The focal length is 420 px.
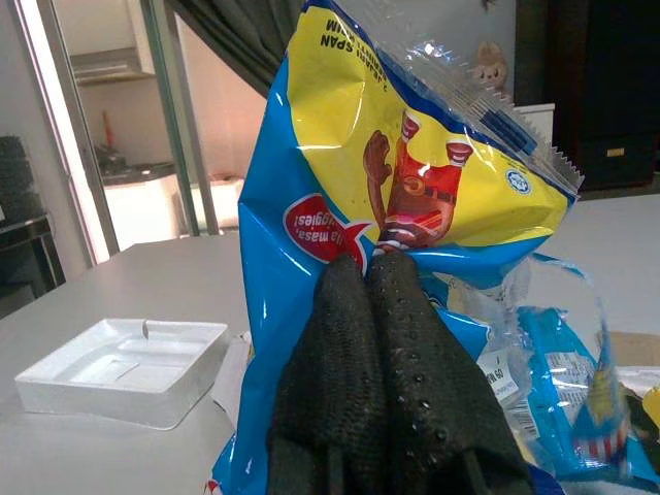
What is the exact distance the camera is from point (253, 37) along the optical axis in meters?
1.368

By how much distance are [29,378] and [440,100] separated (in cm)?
38.8

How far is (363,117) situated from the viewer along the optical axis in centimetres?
9.8

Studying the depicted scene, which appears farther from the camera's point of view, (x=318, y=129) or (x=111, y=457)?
(x=111, y=457)

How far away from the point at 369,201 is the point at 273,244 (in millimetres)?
26

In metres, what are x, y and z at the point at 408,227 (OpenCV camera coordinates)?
(0.020, -0.005, 0.111)

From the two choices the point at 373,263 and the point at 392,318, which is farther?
the point at 373,263

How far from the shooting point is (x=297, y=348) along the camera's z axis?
0.071 metres

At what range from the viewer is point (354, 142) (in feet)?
0.319

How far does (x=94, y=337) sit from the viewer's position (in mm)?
405

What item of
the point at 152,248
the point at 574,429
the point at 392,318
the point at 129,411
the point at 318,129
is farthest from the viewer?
the point at 152,248

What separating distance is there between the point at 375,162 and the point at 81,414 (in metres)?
0.351

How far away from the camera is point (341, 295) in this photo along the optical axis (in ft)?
0.251

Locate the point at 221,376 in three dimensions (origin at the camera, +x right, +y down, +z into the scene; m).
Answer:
(-0.084, 0.100, 0.319)

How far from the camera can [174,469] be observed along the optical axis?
0.269 metres

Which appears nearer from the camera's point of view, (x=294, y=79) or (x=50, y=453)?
(x=294, y=79)

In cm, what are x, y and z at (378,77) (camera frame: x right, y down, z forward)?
(1.2, -4.1, 10.2)

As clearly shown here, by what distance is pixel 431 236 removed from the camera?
112mm

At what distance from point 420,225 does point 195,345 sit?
32.6 centimetres

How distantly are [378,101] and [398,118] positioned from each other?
0.011 m

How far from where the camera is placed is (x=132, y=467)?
0.275 meters

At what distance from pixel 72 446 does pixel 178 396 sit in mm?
79

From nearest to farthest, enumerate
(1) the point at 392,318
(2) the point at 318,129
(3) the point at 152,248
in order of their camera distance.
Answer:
(1) the point at 392,318 < (2) the point at 318,129 < (3) the point at 152,248
